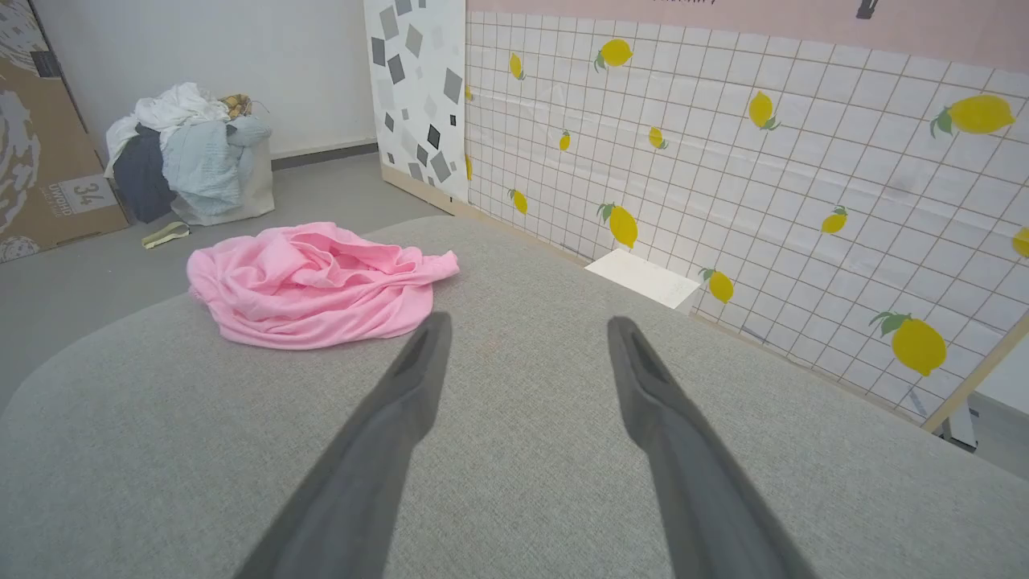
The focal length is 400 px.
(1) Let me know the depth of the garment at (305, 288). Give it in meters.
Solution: 0.318 m
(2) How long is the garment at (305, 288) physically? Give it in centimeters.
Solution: 21.1 cm
